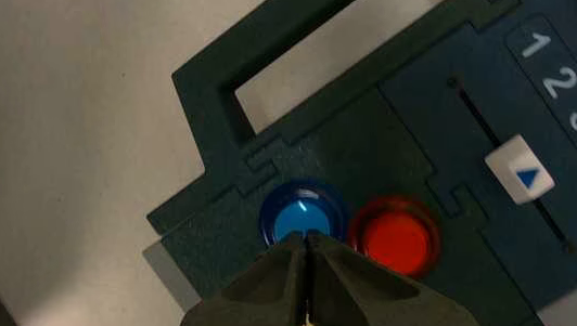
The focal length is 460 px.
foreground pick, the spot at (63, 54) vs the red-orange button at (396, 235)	the red-orange button at (396, 235)
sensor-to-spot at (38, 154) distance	10.7 inches
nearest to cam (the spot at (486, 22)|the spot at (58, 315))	the spot at (486, 22)
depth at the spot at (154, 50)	10.2 inches
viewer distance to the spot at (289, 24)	6.5 inches
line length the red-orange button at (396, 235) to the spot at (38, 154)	8.7 inches
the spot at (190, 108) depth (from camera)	6.8 inches
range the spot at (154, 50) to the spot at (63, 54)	2.2 inches
